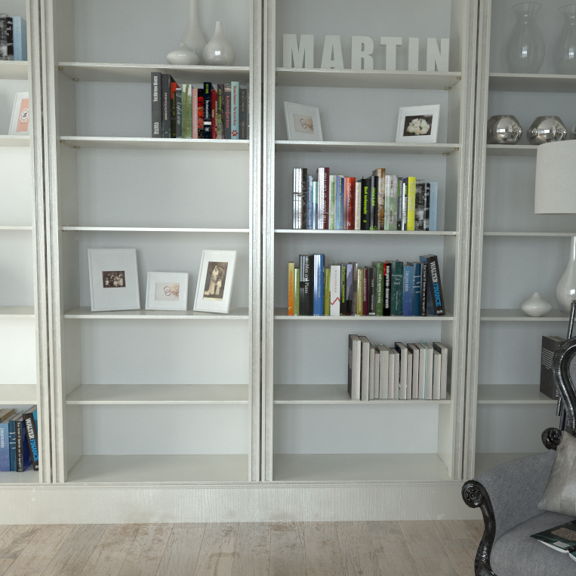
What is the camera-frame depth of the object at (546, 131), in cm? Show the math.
Edge pixels: (527, 132), (566, 132)
Actual span parallel to the image plane ~ 18.9 cm
Apparent span = 566 - 527 = 39 px
Focal length ~ 670 px
Distance from the camera = focal length * actual span / apparent span = 670 * 18.9 / 39 = 324.7 cm
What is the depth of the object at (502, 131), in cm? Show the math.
Edge pixels: (486, 129), (522, 129)
Actual span parallel to the image plane ~ 16.9 cm
Apparent span = 522 - 486 = 36 px
Distance from the camera = focal length * actual span / apparent span = 670 * 16.9 / 36 = 314.5 cm
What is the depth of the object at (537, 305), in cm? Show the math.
Edge pixels: (527, 298), (543, 314)
Actual span parallel to the image plane ~ 11.2 cm
Apparent span = sqrt((543 - 527)**2 + (314 - 298)**2) = 23 px
Distance from the camera = focal length * actual span / apparent span = 670 * 11.2 / 23 = 326.3 cm
